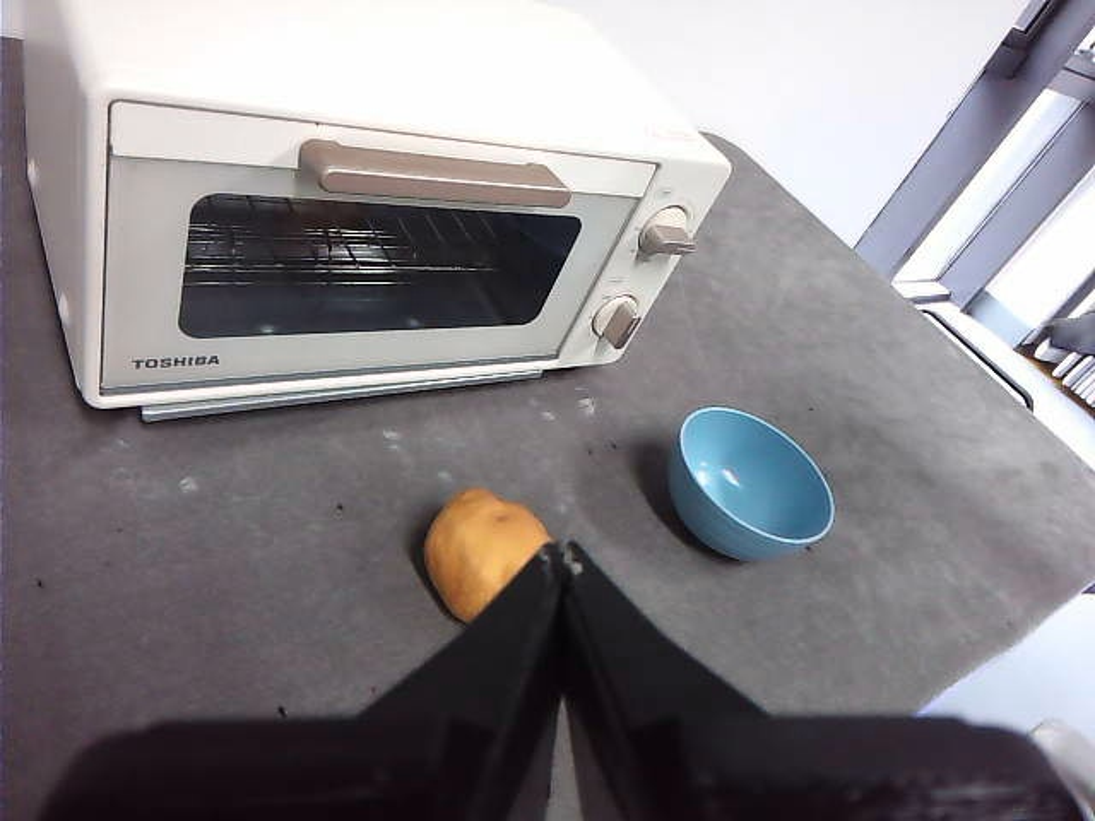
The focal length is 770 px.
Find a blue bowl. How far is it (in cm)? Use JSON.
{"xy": [750, 495], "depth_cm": 57.9}
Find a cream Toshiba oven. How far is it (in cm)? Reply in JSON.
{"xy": [313, 200], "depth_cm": 37.3}
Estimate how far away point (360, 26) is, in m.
0.418
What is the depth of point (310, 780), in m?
0.052
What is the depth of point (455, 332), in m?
0.499
